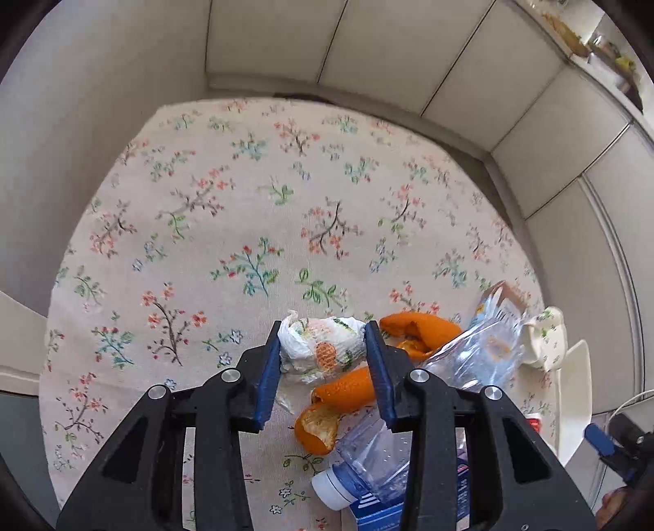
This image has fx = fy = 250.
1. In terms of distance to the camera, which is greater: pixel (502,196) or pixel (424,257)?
pixel (502,196)
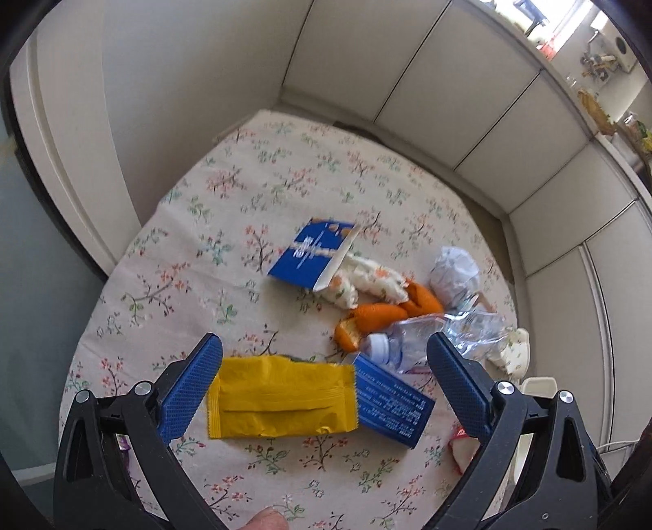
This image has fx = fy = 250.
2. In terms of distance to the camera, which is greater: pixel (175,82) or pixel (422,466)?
pixel (175,82)
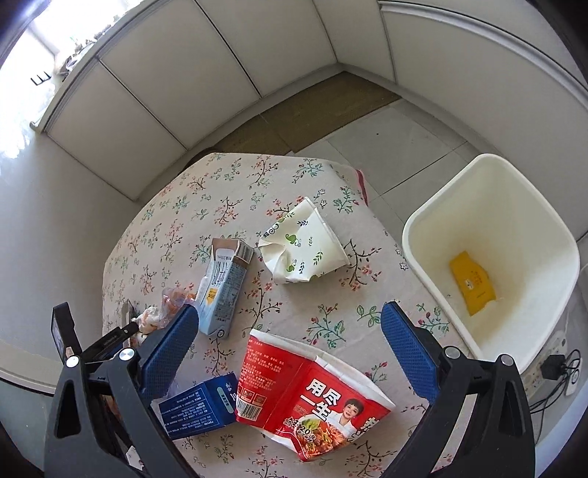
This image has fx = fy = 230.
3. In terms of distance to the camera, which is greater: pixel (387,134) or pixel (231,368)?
pixel (387,134)
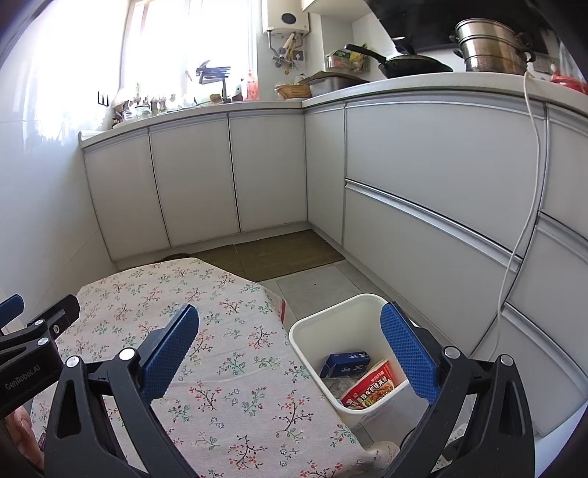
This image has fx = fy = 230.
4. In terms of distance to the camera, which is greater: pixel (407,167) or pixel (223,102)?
pixel (223,102)
